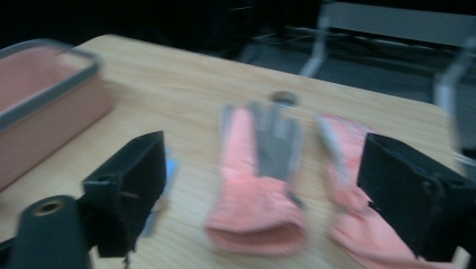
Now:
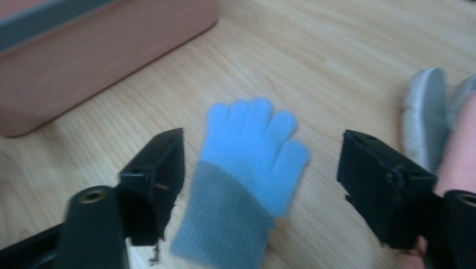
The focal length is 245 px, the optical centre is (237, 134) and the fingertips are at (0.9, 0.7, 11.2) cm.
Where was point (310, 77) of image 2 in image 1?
[176, 125]
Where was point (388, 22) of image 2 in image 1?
[217, 85]
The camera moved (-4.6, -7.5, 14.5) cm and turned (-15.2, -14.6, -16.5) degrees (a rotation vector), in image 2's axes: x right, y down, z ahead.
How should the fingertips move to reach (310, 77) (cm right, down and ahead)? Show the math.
Match in image 1: (176, 125)
Lens distortion: small
Without the rotation = (176, 125) rotated by (15.2, 14.6, 16.5) degrees = (252, 51)
Shift in x = 252 - 310 = -58 px
Pixels from centre = 252 - 237 = 15 px
Depth = (focal length * move right - pixels from centre * move ahead) / shift = (245 * (-4.6) - 15 * 14.5) / (-58) = (-1127 - 217.5) / (-58) = -1344.5 / (-58) = 23.2 cm
Right of the camera = (x - centre x) * depth / focal length = (310 - 237) * 23.2 / 245 = 6.9 cm
Down from the camera = (y - centre y) * depth / focal length = (77 - 134) * 23.2 / 245 = -5.4 cm
Offset = (right, down, depth) - fingertips = (6.9, -5.4, 23.2) - (0.9, 0.7, 11.2) = (6.0, -6.1, 12.0) cm
Between the fingers? no
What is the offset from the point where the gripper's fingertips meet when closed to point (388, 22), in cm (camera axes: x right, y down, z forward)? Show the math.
Match in image 1: (217, 85)
Lens distortion: small
Without the rotation = (217, 85) rotated by (15.2, 14.6, 16.5) degrees = (307, 16)
Shift in x = 307 - 388 = -81 px
Pixels from centre = 307 - 237 = 70 px
Depth = (focal length * move right - pixels from centre * move ahead) / shift = (245 * (-4.6) - 70 * 14.5) / (-81) = (-1127 - 1015) / (-81) = -2142 / (-81) = 26.4 cm
Right of the camera ~ 16.5 cm
Down from the camera ~ -12.2 cm
Offset = (right, down, depth) - fingertips = (16.5, -12.2, 26.4) - (0.9, 0.7, 11.2) = (15.6, -12.9, 15.2) cm
Between the fingers? no
